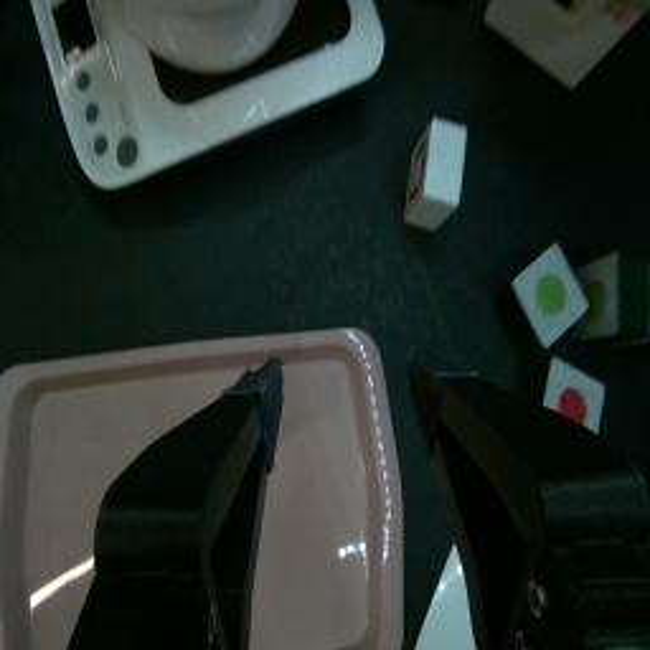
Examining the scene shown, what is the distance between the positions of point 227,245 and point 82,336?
0.296ft

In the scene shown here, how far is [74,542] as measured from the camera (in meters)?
0.21

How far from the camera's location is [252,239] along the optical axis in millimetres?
245

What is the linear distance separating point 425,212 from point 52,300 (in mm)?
222

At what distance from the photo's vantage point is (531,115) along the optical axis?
285mm

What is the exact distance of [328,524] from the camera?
9.22 inches

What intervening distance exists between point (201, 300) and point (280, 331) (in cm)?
4.8

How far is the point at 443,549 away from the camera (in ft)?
0.80

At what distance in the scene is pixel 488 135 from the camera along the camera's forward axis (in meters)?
0.28

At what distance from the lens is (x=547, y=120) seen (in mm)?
286

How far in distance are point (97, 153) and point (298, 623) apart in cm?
22.6

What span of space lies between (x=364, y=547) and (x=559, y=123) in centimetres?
26.1

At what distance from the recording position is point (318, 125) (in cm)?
26.0

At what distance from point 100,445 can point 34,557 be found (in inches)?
2.01

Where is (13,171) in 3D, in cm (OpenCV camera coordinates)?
(-18.3, -6.6, 23.1)

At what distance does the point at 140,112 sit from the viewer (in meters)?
0.22

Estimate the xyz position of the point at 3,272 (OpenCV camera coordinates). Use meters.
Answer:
(-0.183, -0.021, 0.223)

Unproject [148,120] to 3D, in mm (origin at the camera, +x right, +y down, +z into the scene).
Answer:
(-99, -84, 220)
